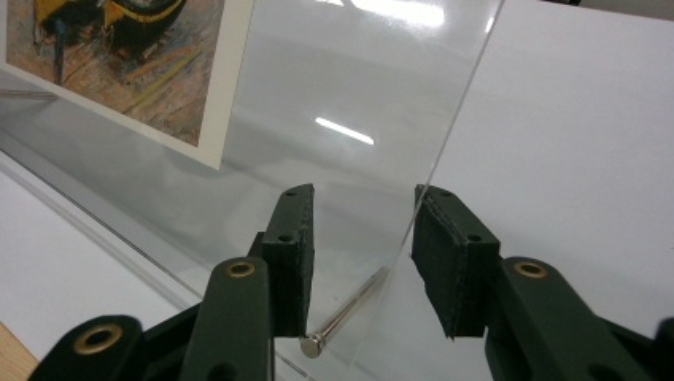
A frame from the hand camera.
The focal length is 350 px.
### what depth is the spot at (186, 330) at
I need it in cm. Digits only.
6.8

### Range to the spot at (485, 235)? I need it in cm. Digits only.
7.8

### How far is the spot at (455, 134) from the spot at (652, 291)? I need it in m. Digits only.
0.132

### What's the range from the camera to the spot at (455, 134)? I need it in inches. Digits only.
9.3

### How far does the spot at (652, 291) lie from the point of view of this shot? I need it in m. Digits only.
0.159

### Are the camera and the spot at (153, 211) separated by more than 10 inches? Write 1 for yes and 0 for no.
0

